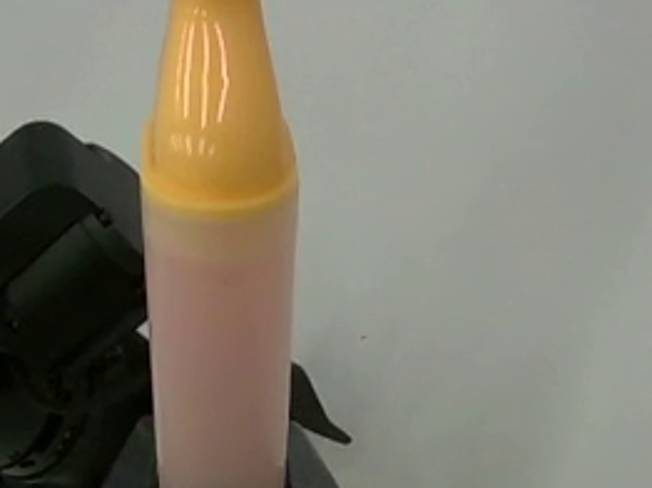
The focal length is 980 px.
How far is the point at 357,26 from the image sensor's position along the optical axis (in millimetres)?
718

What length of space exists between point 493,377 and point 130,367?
203 mm

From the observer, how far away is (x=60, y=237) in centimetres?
28.4

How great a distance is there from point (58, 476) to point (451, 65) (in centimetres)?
41.0

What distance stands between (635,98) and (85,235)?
1.309ft

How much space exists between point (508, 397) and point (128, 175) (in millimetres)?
240

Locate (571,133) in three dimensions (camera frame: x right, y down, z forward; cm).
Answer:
(14.0, -6.3, 58.0)

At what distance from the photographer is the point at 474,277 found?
0.527 meters

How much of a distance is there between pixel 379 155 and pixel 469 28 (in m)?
0.126

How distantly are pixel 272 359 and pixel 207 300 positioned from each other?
11 millimetres

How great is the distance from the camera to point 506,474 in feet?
1.458

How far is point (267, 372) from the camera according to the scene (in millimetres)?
93

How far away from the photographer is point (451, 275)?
533 mm

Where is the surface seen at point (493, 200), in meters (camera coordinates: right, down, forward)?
(0.093, -0.024, 0.561)

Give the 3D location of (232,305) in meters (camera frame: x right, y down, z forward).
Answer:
(-0.008, 0.005, 0.086)

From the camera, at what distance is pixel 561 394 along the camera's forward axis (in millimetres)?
465

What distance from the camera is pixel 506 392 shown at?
474 mm

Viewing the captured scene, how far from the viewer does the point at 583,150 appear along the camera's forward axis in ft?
1.862
